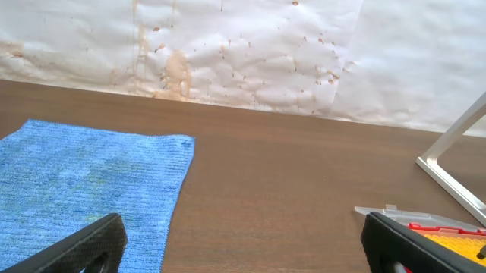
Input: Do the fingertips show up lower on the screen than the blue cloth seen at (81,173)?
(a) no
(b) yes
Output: (b) yes
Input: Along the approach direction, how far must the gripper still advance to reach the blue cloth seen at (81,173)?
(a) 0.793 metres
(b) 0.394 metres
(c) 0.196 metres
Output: (c) 0.196 metres
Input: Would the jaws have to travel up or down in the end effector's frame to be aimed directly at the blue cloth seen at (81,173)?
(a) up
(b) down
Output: (b) down
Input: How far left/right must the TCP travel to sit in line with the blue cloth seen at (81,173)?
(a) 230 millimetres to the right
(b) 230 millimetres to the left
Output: (b) 230 millimetres to the left
